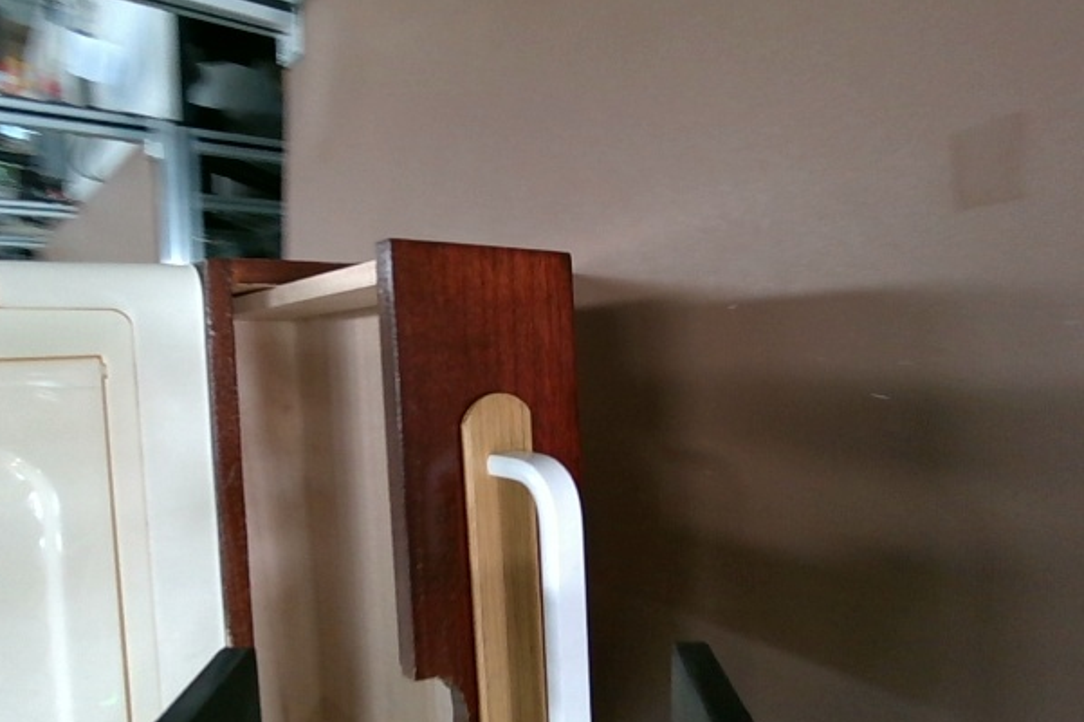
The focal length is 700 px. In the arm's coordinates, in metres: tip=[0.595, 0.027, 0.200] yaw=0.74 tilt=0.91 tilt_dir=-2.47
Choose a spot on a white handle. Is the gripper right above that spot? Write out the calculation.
White handle: at (552, 623)
Spot straight below the gripper: (860, 484)
Gap right in the picture ≈ -0.024 m
Gap up in the picture ≈ -0.025 m
Picture right, in the arm's axes = (cos(yaw), sin(yaw)) = (cos(0.74), sin(0.74)) = (0.738, 0.674)
Picture up, in the arm's axes = (-sin(yaw), cos(yaw)) = (-0.674, 0.738)
Move = gap right × picture right + gap up × picture up = -0.024 × (0.738, 0.674) + (-0.025) × (-0.674, 0.738) = (-0.001, -0.035) m
Target = tip + move = (0.595, 0.027) + (-0.001, -0.035) = (0.594, -0.008) m
Distance to move = √((-0.001)² + (-0.035)²) = 0.035 m
Lined up (within 0.02 m)? 0.035 ≥ 0.02, so no
